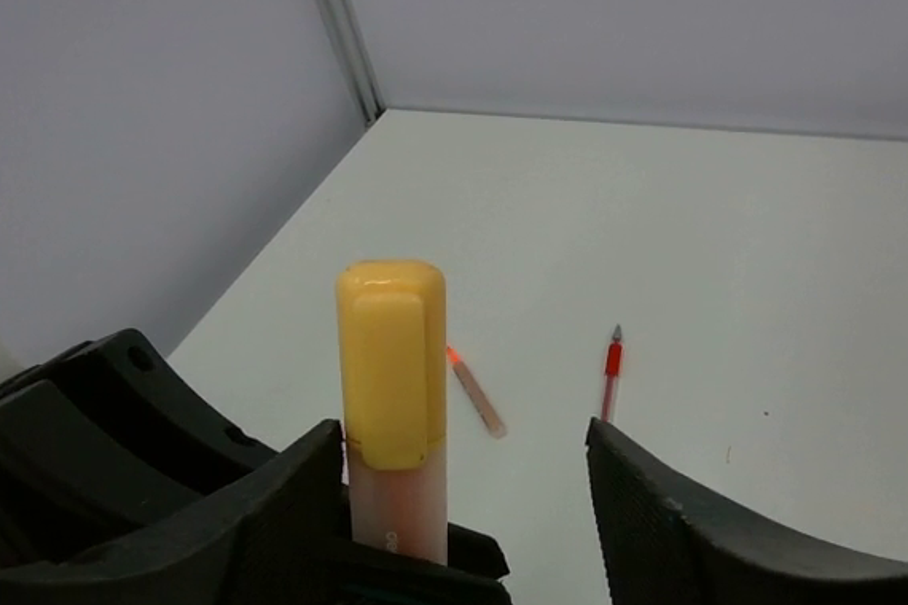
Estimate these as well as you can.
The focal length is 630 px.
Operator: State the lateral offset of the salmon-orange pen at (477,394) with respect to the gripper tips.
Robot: Right by 9 mm.
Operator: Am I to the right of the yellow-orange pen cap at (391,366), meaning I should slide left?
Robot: Yes.
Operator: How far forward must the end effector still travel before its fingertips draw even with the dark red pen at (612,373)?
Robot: 225 mm.
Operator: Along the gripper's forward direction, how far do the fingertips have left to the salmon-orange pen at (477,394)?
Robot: 222 mm.
